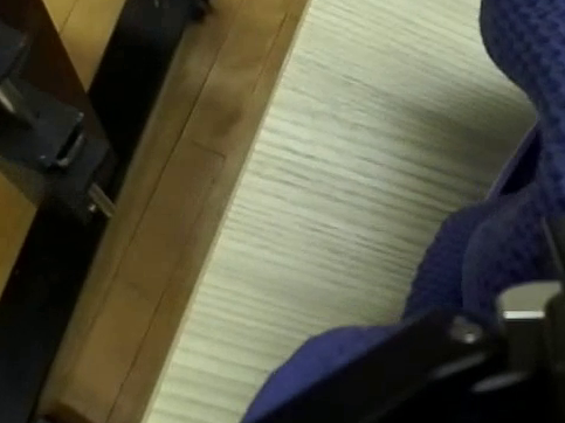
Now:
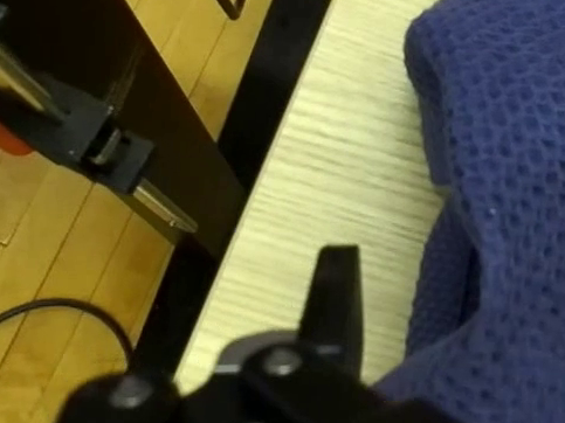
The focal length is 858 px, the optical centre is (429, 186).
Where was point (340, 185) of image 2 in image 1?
[312, 200]
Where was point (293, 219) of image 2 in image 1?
[269, 230]
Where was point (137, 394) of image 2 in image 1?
on the gripper
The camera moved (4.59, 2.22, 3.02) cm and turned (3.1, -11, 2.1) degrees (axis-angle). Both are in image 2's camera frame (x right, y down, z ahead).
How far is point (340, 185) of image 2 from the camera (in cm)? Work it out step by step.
In image 1: (312, 200)
Lens distortion: small
Corrected for the turn = (312, 200) rotated by (-3.1, 11, -2.1) degrees = (479, 248)
Disparity in x = 479 - 340 = 139 px
Pixels from centre = 479 - 429 = 50 px
Depth = (focal length * move right - pixels from centre * move ahead) / disparity = (858 * 4.59 - 50 * 3.02) / 139 = (3938.22 - 151) / 139 = 3787.22 / 139 = 27.2 cm
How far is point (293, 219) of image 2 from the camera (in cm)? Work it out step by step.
In image 1: (269, 230)
Lens distortion: small
Corrected for the turn = (269, 230) rotated by (-3.1, 11, -2.1) degrees = (438, 278)
Disparity in x = 438 - 293 = 145 px
Pixels from centre = 438 - 429 = 9 px
Depth = (focal length * move right - pixels from centre * move ahead) / disparity = (858 * 4.59 - 9 * 3.02) / 145 = (3938.22 - 27.18) / 145 = 3911.04 / 145 = 27.0 cm
